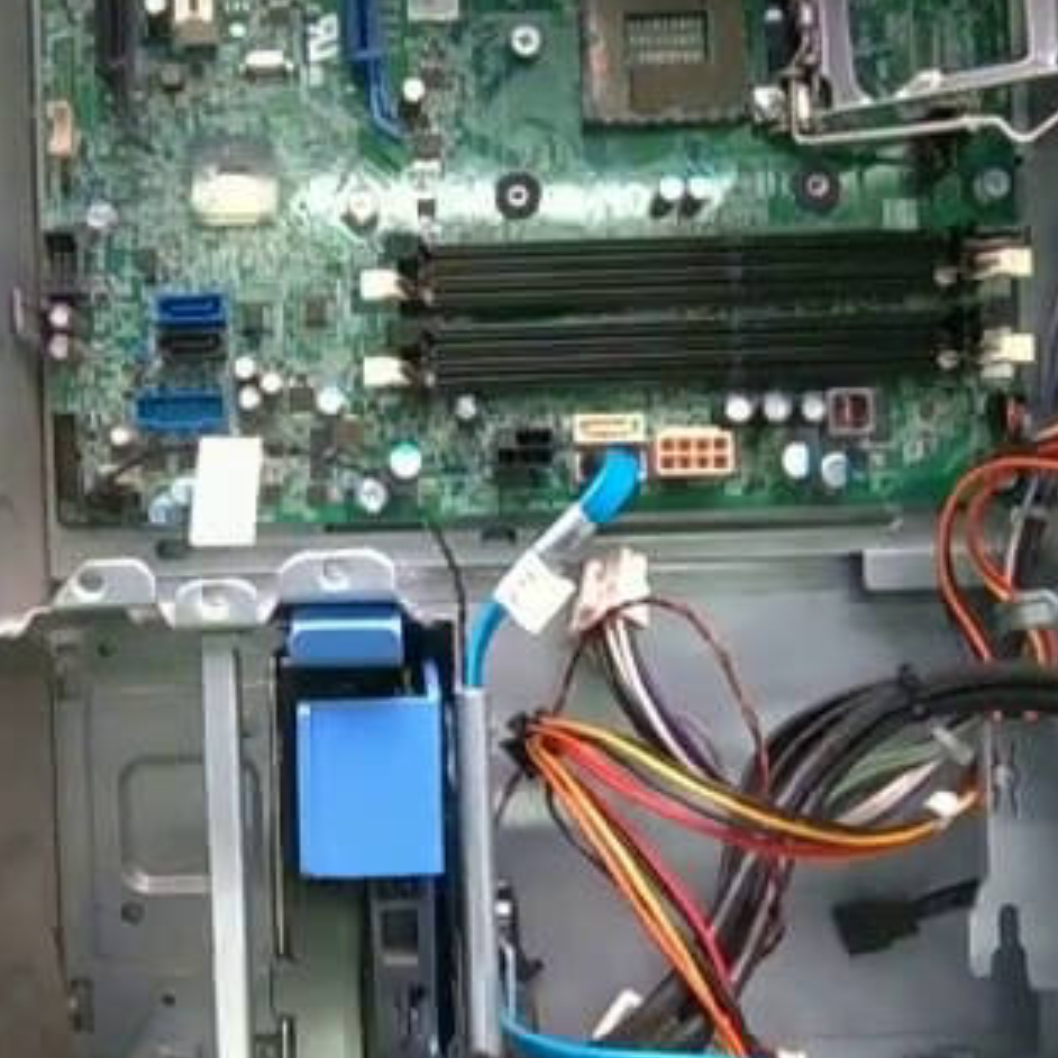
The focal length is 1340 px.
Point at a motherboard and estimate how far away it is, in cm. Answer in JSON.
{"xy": [436, 197], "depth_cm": 33.2}
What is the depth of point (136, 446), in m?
0.33
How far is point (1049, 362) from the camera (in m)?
0.32
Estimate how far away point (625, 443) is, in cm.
32.6
